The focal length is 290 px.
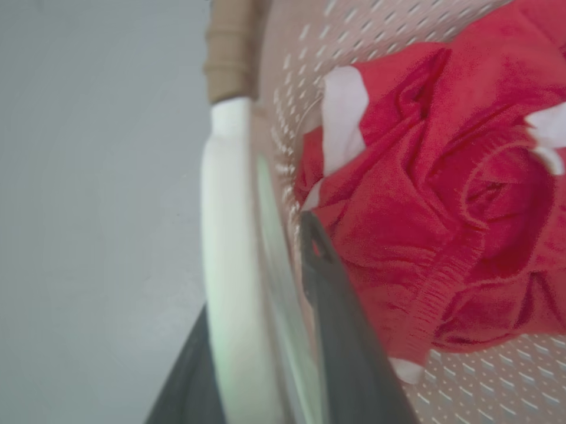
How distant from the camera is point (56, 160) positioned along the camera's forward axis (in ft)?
1.11

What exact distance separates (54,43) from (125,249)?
254mm

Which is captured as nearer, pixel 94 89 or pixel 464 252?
pixel 464 252

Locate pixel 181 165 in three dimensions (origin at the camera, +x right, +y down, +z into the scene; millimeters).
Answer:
(-108, -50, 308)

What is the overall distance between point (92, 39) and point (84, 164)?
140mm

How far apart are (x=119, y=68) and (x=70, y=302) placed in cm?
27.5

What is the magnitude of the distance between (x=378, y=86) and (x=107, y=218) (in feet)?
1.01

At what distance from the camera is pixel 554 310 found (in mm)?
199

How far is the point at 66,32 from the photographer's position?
1.043 feet

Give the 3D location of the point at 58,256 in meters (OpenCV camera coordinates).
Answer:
(-0.264, 0.052, 0.342)

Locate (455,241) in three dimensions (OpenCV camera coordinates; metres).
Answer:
(0.116, 0.020, 0.191)

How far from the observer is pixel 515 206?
0.20 m

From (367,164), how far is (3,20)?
18.23 inches

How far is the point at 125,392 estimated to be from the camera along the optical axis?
0.34 metres

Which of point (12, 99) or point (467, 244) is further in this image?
point (12, 99)

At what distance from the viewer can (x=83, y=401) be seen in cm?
34.8

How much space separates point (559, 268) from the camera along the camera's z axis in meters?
0.19

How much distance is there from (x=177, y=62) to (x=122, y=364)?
0.34 m

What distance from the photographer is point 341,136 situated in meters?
0.19

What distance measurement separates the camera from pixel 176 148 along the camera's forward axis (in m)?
0.31
